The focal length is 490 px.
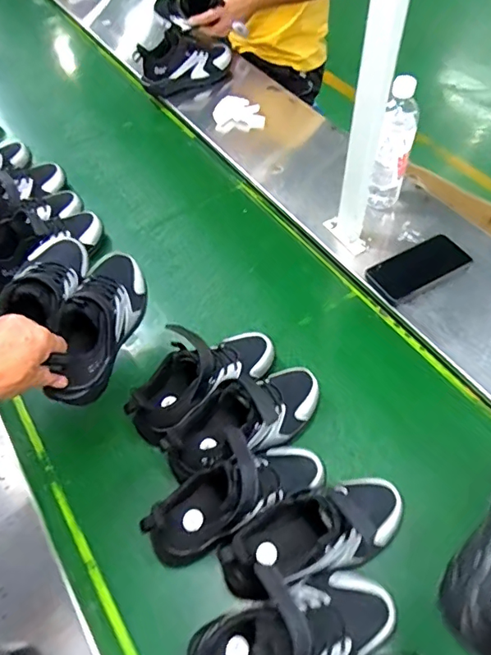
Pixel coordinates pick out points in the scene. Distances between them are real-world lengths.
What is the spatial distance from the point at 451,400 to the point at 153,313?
478 mm

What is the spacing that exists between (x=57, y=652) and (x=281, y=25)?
1.354 metres

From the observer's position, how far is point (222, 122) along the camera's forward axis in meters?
1.056

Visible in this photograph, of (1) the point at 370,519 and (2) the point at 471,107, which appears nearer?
(1) the point at 370,519

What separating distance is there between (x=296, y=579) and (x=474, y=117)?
7.328 feet

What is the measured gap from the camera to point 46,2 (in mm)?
1517

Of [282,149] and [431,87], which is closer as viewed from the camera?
[282,149]

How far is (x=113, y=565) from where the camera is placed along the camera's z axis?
609 mm

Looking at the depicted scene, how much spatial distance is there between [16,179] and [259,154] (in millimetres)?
721

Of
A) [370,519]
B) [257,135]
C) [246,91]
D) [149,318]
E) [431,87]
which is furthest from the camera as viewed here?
[431,87]

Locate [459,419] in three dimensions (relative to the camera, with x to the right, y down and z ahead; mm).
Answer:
(299, 129, 687)

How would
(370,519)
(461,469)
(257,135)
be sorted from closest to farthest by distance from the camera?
(370,519) < (461,469) < (257,135)

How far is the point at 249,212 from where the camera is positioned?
36.72 inches

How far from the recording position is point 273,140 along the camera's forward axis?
1439 mm

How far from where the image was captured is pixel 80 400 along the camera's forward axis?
0.605 metres

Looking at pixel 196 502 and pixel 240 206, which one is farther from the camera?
pixel 240 206

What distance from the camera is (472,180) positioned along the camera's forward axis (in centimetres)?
219.7

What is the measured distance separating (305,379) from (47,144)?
0.816m

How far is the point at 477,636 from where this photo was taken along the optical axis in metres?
0.335

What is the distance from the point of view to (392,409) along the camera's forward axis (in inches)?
28.10

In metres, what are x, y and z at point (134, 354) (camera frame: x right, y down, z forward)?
(-0.178, 0.043, 0.784)

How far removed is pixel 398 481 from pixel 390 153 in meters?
0.497

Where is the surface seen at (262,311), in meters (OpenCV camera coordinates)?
(0.028, -0.026, 0.809)
